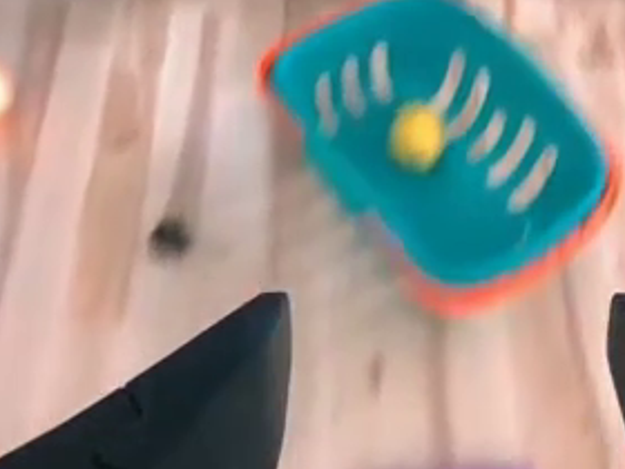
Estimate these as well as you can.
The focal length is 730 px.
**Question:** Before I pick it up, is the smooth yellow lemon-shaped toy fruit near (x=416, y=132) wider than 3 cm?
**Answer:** Yes.

